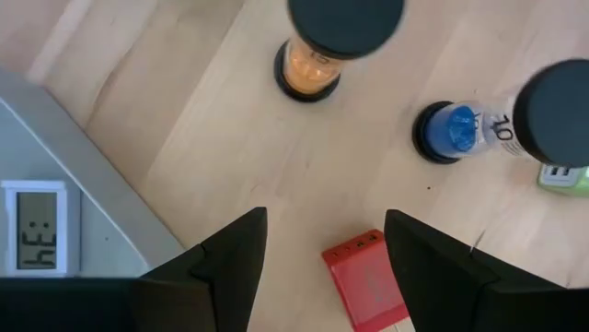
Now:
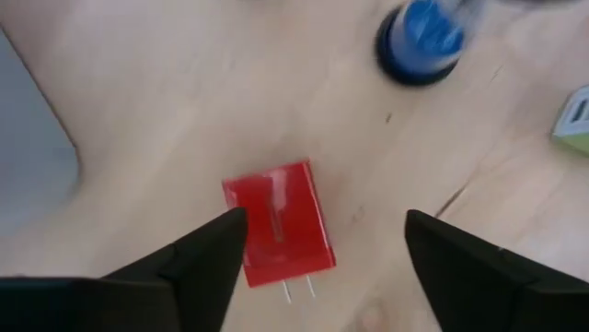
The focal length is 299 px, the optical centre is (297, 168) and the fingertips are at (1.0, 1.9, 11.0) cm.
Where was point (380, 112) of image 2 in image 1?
[422, 185]
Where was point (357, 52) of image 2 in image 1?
[400, 140]
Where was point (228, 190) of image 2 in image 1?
[331, 266]
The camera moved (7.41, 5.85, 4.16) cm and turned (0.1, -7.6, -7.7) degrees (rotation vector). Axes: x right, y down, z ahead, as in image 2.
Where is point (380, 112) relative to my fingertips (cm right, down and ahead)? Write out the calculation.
In image 1: (422, 185)
Lens distortion: small
Corrected for the turn = (422, 185) rotated by (-0.1, 7.6, 7.7) degrees = (468, 207)
Shift in y = 207 - 112 = 95 px
Pixels from centre = 207 - 168 = 39 px
Depth = (focal length * move down - pixels from centre * move ahead) / shift = (299 * 5.85 - 39 * 4.16) / 95 = (1749.15 - 162.24) / 95 = 1586.91 / 95 = 16.7 cm
Right of the camera = (x - centre x) * depth / focal length = (380 - 297) * 16.7 / 299 = 4.6 cm
Down from the camera = (y - centre y) * depth / focal length = (112 - 168) * 16.7 / 299 = -3.1 cm
From the fingertips = (right, down, depth) - fingertips = (4.6, -3.1, 16.7) - (1.0, 1.9, 11.0) = (3.6, -5.0, 5.7) cm
Between the fingers? no
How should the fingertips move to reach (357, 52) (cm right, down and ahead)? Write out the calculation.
In image 1: (400, 140)
Lens distortion: small
Corrected for the turn = (400, 140) rotated by (-0.1, 7.6, 7.7) degrees = (450, 157)
Shift in y = 157 - 52 = 105 px
Pixels from centre = 157 - 168 = -11 px
Depth = (focal length * move down - pixels from centre * move ahead) / shift = (299 * 5.85 - (-11) * 4.16) / 105 = (1749.15 - (-45.76)) / 105 = 1794.91 / 105 = 17.1 cm
Right of the camera = (x - centre x) * depth / focal length = (357 - 297) * 17.1 / 299 = 3.4 cm
Down from the camera = (y - centre y) * depth / focal length = (52 - 168) * 17.1 / 299 = -6.6 cm
From the fingertips = (right, down, depth) - fingertips = (3.4, -6.6, 17.1) - (1.0, 1.9, 11.0) = (2.4, -8.5, 6.1) cm
Between the fingers? no
